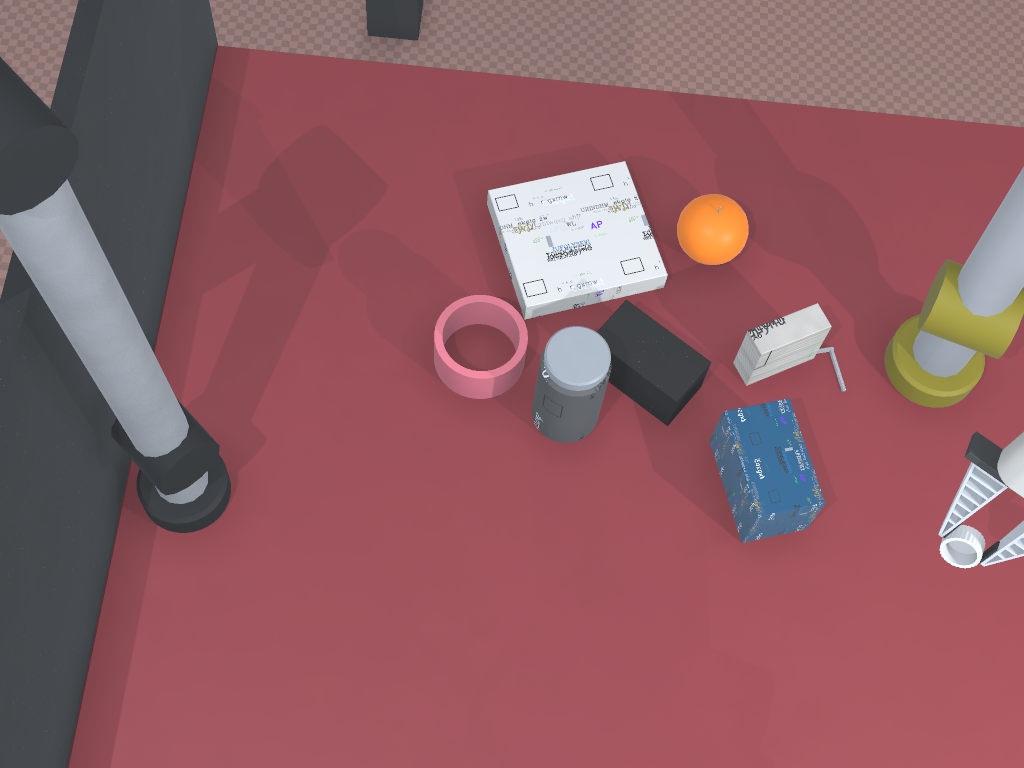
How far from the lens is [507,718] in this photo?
1311 mm

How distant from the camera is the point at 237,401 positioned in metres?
1.426

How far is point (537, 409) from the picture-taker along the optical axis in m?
1.395

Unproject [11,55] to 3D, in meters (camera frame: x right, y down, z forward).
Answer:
(-0.878, -0.576, 2.537)

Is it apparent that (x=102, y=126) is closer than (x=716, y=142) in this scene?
Yes

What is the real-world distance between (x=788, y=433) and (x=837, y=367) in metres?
0.146

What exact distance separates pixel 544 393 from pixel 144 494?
1.258ft

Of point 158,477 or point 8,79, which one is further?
point 158,477

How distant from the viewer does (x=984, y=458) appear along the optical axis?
3.190 ft

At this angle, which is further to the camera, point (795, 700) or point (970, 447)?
point (795, 700)

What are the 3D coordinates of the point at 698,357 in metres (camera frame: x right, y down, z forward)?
(0.182, -0.026, 1.408)

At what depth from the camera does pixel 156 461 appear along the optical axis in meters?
1.233

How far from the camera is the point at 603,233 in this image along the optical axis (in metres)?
1.498

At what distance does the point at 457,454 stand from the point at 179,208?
1.305ft

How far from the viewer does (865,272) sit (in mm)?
1529

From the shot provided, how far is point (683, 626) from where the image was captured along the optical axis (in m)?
1.356

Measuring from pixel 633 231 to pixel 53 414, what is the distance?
24.98 inches
